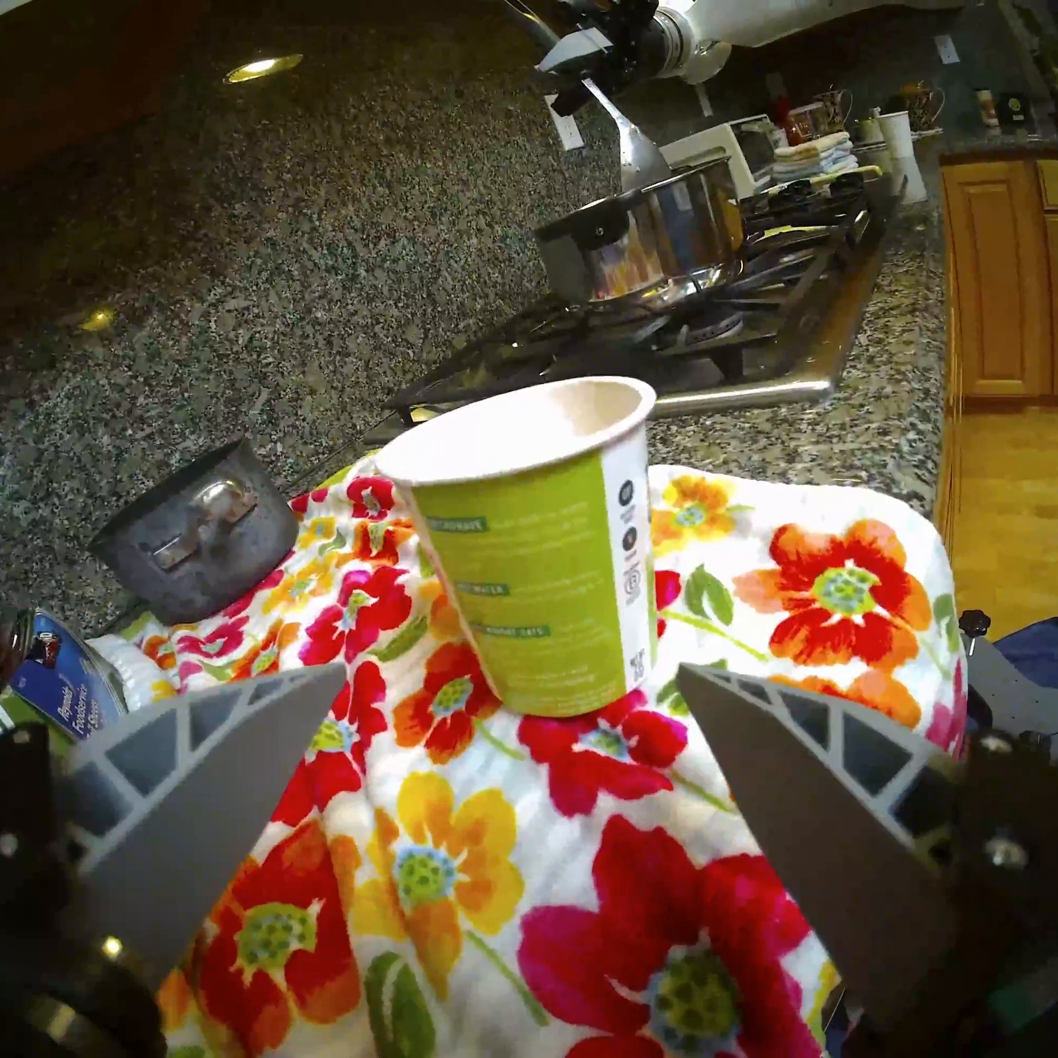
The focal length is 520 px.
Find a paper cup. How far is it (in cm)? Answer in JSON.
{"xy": [526, 482], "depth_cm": 12.6}
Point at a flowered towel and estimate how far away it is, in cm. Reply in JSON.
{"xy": [469, 876], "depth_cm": 14.5}
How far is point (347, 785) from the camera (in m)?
0.188
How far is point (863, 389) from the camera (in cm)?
27.7
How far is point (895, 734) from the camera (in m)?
0.066
